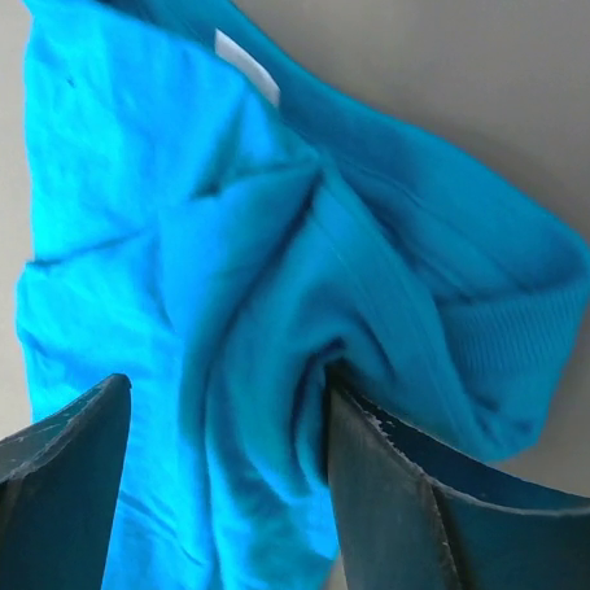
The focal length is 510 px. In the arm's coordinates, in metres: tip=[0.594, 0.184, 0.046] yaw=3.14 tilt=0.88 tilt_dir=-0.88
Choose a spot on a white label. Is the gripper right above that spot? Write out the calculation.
White label: pixel (227, 48)
Going straight down, the gripper lands at: (224, 384)
Offset right in the image ≈ 0.002 m
Offset up in the image ≈ 0.090 m
Image right, in the arm's axes = (cos(yaw), sin(yaw)) = (cos(3.14), sin(3.14)) = (-1.000, 0.002)
Image up, in the arm's axes = (-sin(yaw), cos(yaw)) = (-0.002, -1.000)
Move = offset right × image right + offset up × image up = 0.002 × (-1.000, 0.002) + 0.090 × (-0.002, -1.000) = (-0.002, -0.090) m
Target = tip + move = (0.594, 0.184) + (-0.002, -0.090) = (0.592, 0.094) m
Length of the move = √((-0.002)² + (-0.090)²) = 0.090 m
Lined up (within 0.02 m)? 0.090 ≥ 0.02, so no
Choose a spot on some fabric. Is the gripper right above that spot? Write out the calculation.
Fabric: pixel (232, 243)
Going straight down, the gripper lands at: (224, 384)
Offset right in the image ≈ 0.014 m
Offset up in the image ≈ 0.044 m
Image right, in the arm's axes = (cos(yaw), sin(yaw)) = (cos(3.14), sin(3.14)) = (-1.000, 0.002)
Image up, in the arm's axes = (-sin(yaw), cos(yaw)) = (-0.002, -1.000)
Move = offset right × image right + offset up × image up = 0.014 × (-1.000, 0.002) + 0.044 × (-0.002, -1.000) = (-0.014, -0.044) m
Target = tip + move = (0.594, 0.184) + (-0.014, -0.044) = (0.580, 0.140) m
Length of the move = √((-0.014)² + (-0.044)²) = 0.046 m
Lined up (within 0.02 m)? 0.046 ≥ 0.02, so no
